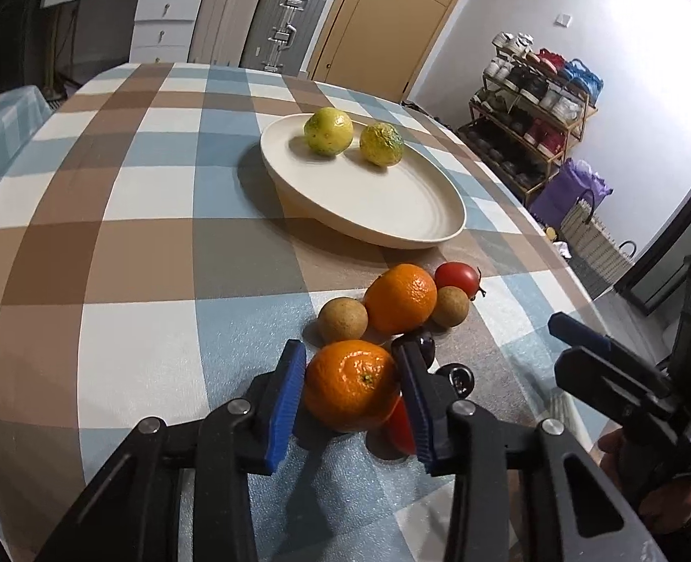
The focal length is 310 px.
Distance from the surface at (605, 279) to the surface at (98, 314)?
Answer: 142.7 centimetres.
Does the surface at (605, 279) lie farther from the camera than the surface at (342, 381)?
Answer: Yes.
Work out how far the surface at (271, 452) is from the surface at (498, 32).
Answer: 272.2 centimetres.
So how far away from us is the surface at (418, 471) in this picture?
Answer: 13.0 centimetres.
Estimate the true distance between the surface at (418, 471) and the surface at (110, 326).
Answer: 17.1 centimetres.
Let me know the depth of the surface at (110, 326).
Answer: 11.8 centimetres.
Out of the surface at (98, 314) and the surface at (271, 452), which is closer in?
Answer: The surface at (271, 452).
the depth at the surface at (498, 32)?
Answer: 154.1 centimetres.
